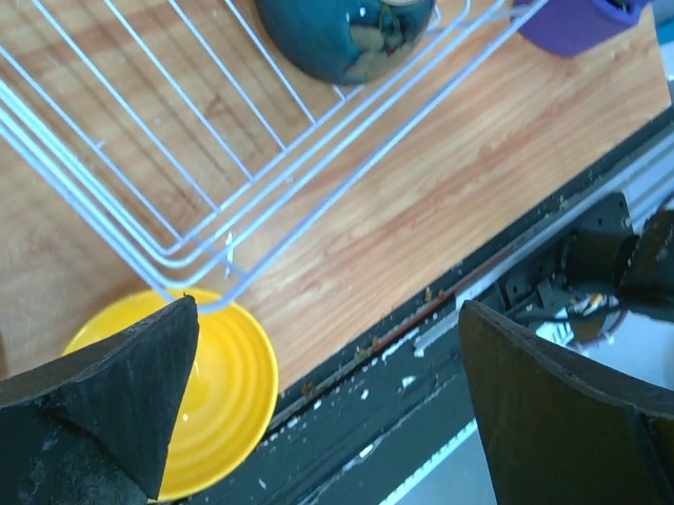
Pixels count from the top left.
Of the two, the point at <594, 47> and the point at <2, 84>, which one is farther back? Answer: point at <594, 47>
Of the two, the point at <506, 396> and the point at <601, 89>, which one is farther back? Answer: point at <601, 89>
Of the two, the point at <650, 107> and the point at <261, 73>, which one is farther back? Answer: point at <650, 107>
Range to the point at <559, 42> in inches? Answer: 16.8
How far would I have to move to get from the point at <559, 42> to the point at <506, 396> in a straight line in inches? Answer: 16.8
distance from the point at <601, 89> to the point at <594, 47> in inches? Answer: 1.7
